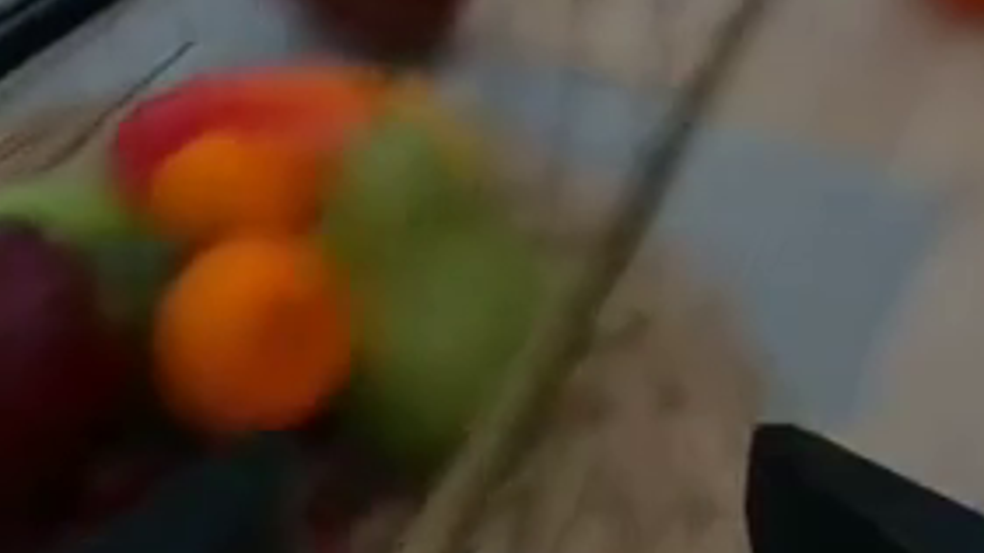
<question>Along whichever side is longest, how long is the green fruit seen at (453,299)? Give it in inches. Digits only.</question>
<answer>2.6</answer>
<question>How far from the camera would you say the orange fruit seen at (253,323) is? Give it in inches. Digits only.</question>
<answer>9.9</answer>
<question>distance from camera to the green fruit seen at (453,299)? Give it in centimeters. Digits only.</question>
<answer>28.9</answer>
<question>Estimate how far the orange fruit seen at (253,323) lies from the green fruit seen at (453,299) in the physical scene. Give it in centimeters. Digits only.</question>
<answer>5.9</answer>
